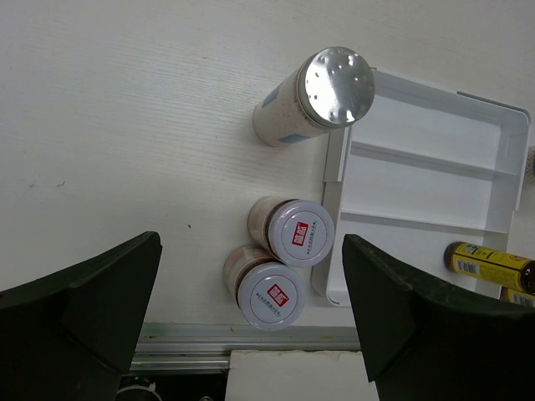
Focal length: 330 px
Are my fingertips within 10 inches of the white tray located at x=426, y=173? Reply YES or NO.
NO
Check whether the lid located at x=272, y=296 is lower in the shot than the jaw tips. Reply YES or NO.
YES.
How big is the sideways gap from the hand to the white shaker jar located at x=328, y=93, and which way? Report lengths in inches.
The lateral shift required before the jaws line up with the white shaker jar located at x=328, y=93 is 2.1 inches to the right.
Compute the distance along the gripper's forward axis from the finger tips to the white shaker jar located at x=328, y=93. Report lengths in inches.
Only counting the approach direction, the white shaker jar located at x=328, y=93 is forward of the fingertip plane by 5.0 inches.
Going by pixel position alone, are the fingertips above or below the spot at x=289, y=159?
In the camera image, the fingertips are below the spot at x=289, y=159.
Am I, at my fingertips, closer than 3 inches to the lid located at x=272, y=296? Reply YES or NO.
NO
